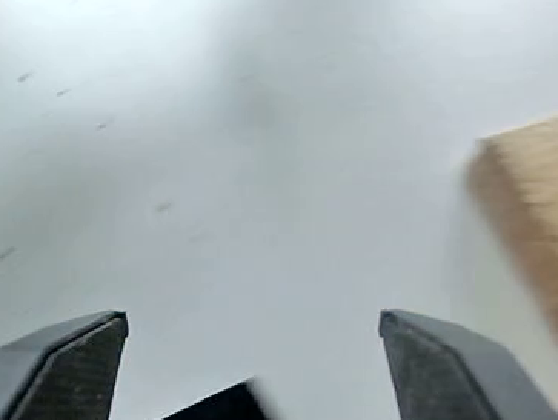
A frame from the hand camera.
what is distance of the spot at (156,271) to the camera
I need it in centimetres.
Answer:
16.5 cm, roughly.
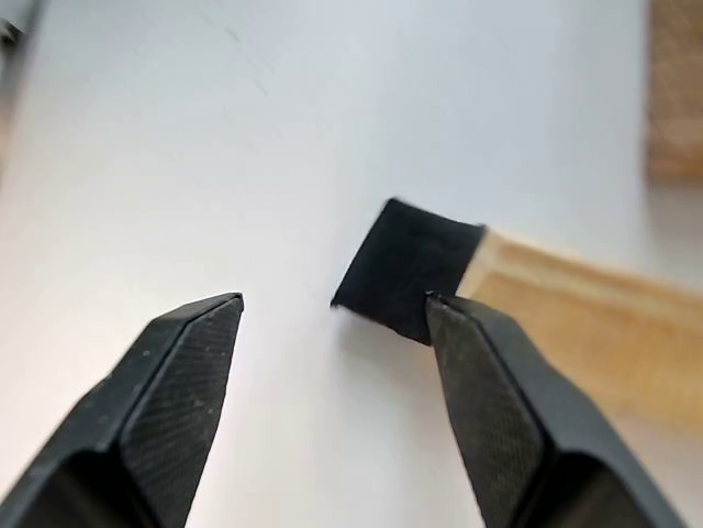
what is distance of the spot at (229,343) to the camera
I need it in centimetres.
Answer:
9.3 cm, roughly.
